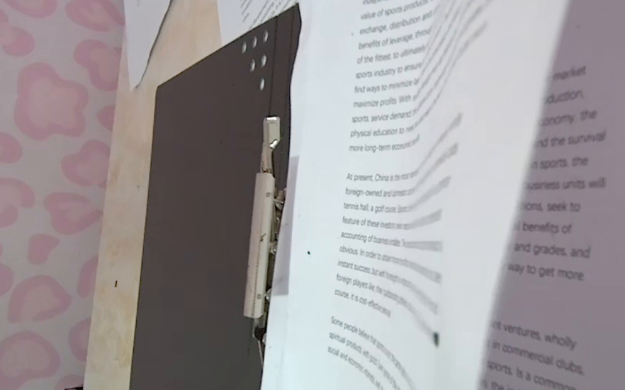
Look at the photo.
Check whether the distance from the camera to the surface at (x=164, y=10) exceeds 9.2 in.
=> yes
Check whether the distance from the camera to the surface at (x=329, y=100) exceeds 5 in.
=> yes
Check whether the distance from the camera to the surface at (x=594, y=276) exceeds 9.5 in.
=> no
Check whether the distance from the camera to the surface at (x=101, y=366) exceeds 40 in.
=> no
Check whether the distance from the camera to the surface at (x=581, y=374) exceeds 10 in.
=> no
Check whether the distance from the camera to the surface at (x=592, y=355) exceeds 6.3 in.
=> no
